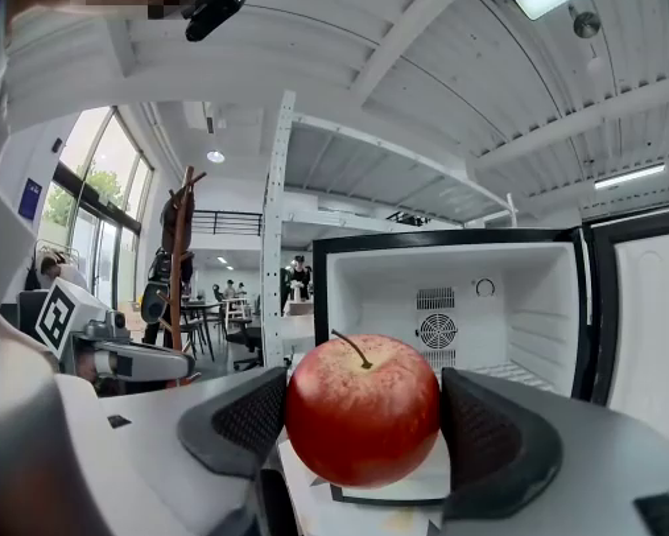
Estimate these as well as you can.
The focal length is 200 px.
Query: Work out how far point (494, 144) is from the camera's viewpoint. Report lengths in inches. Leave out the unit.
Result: 70.5
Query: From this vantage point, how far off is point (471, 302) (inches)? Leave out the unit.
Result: 15.4
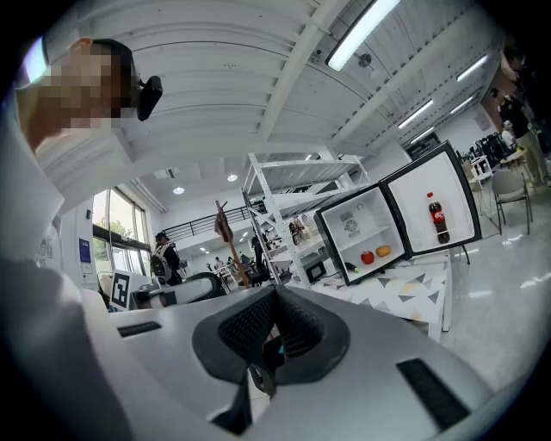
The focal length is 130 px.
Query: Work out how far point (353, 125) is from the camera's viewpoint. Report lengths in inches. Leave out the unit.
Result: 87.1
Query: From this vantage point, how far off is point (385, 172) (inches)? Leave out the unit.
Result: 148.7
